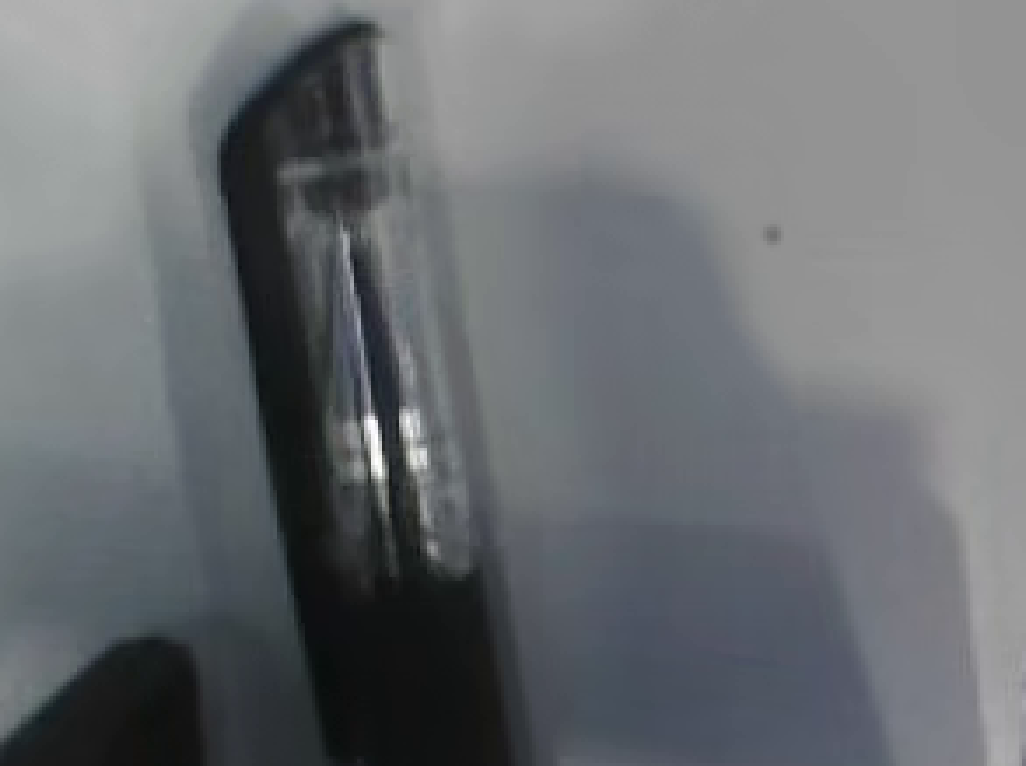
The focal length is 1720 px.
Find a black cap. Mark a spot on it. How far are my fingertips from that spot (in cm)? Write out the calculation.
Where the fingertips would meet: pixel (617, 758), depth ≈ 12.0 cm
Black cap: pixel (379, 571), depth ≈ 11.5 cm
Ahead = object depth - fingertip depth = 11.5 - 12.0 = -0.5 cm
Right of the fingertips ≈ -1.6 cm
Down from the fingertips ≈ -1.4 cm
Straight-line distance = sqrt(ahead^2 + right^2 + down^2) = sqrt((-0.5)^2 + (-1.6)^2 + (-1.4)^2) = 2.2 cm
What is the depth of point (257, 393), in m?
0.117
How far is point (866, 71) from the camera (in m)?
0.124
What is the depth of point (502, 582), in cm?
12.3
